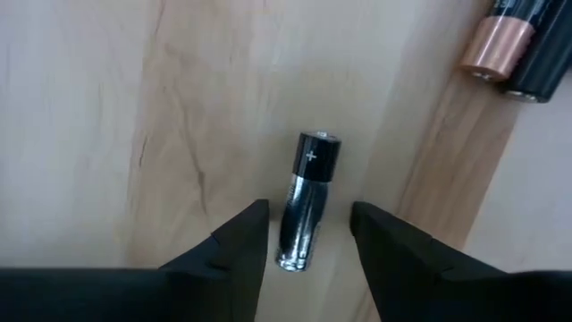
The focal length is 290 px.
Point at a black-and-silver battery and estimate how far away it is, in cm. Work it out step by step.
Location: (307, 200)
Edge pixels: (291, 271), (321, 133)
Apparent size = √((321 - 291)² + (271 - 133)²) = 141 px
Physical size ≈ 5.1 cm
Depth = focal length × physical size / apparent size = 290 × 5.1 / 141 = 10.5 cm
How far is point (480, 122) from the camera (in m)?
0.09
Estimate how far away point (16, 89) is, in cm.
10.4
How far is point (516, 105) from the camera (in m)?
0.09
